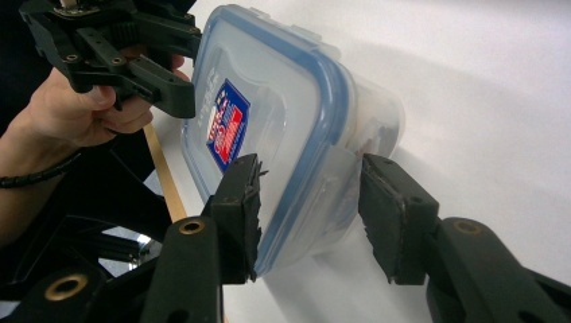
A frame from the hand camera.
Which sits in front relative to the camera, the point at (234, 244) or the container near (270, 115)? Use a full sentence.
Of the point at (234, 244) and the container near (270, 115), the camera is closer to the point at (234, 244).
Which sits in front relative to the camera, the point at (342, 133) or the point at (245, 49)? Use a full sentence.
Of the point at (342, 133) and the point at (245, 49), the camera is closer to the point at (342, 133).
Which sits in front relative to the camera, the point at (554, 240) or the point at (462, 139)? Use a full sentence.
Of the point at (554, 240) and the point at (462, 139), the camera is closer to the point at (554, 240).
